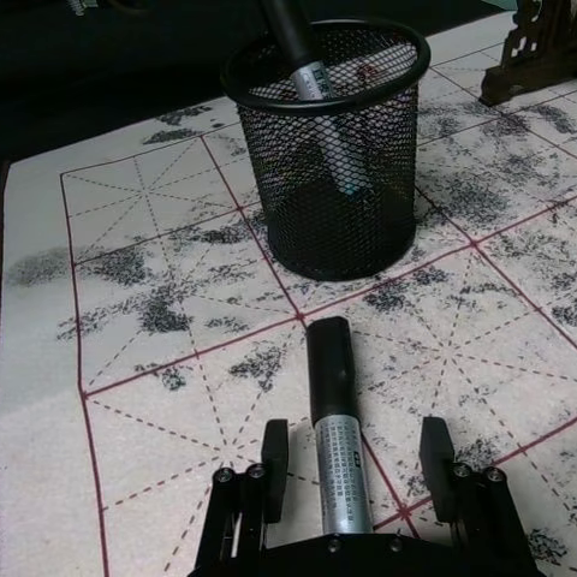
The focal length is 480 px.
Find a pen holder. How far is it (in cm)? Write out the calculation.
Location: (349, 204)
Opposite edges: (244, 135), (417, 149)
Apparent size = sqrt((417 - 244)^2 + (149 - 135)^2) = 174 px
Actual size ≈ 7.8 cm
Distance = focal length * actual size / apparent size = 480 * 7.8 / 174 = 21.5 cm
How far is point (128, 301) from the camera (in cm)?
24.6
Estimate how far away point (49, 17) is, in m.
0.591
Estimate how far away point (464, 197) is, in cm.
27.8
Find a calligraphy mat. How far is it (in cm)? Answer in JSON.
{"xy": [576, 265], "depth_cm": 23.4}
